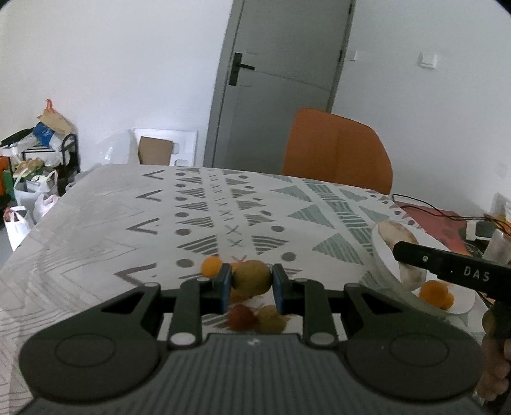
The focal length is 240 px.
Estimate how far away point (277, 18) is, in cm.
120.6
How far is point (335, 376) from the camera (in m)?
0.043
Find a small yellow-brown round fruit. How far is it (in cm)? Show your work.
Position in the image: (252, 275)
Edges: (247, 261), (255, 295)
Size in pixels = sqrt((255 - 247)**2 + (295 - 261)**2) = 35 px
Actual size ~ 2.1 cm
Depth = focal length * actual size / size in pixels = 240 * 2.1 / 35 = 14.4 cm
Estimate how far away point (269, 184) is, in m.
0.472
